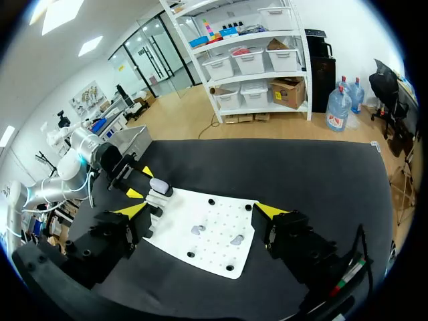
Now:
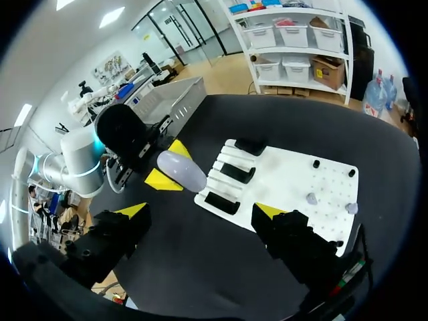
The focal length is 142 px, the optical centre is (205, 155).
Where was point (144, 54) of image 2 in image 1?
[117, 86]
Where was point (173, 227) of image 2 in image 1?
hidden
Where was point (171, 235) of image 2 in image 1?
hidden
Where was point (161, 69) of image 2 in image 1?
[134, 101]
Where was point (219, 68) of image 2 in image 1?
[186, 99]
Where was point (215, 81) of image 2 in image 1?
[182, 113]
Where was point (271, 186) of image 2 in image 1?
[176, 219]
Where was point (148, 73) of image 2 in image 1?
[121, 106]
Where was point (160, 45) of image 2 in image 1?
[134, 76]
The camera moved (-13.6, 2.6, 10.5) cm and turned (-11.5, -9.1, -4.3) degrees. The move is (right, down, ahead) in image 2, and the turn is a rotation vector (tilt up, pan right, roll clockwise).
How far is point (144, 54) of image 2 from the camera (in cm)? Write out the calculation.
In image 1: (117, 86)
Lens distortion: too large to triangulate
Depth by eye ≈ 272.6 cm
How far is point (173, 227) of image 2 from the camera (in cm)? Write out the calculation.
In image 1: hidden, so can't triangulate
Depth by eye ≈ 25.9 cm
